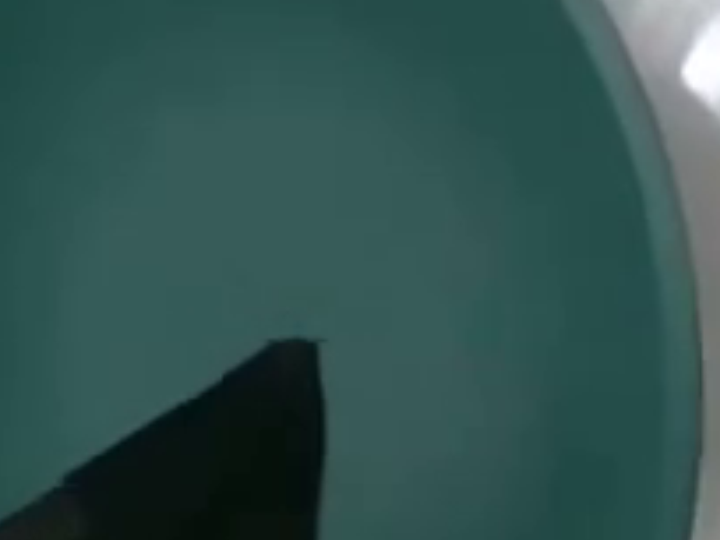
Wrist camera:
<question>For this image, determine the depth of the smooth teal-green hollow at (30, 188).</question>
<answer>Roughly 203mm.</answer>
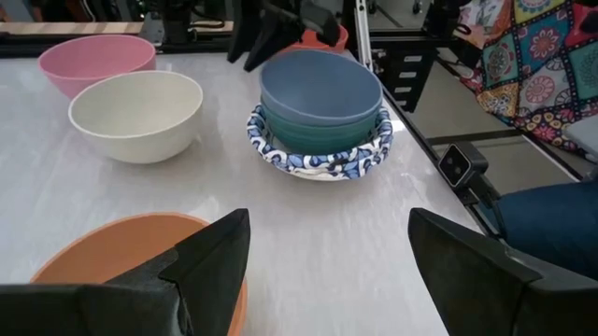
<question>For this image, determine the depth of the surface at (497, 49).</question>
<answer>Roughly 2562mm.</answer>
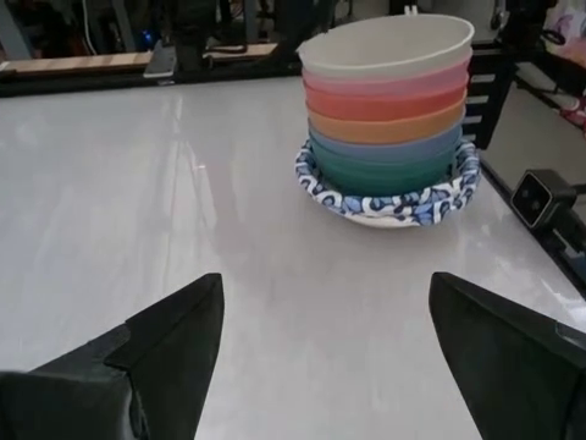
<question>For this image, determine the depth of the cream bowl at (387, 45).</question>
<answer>Roughly 413mm.</answer>
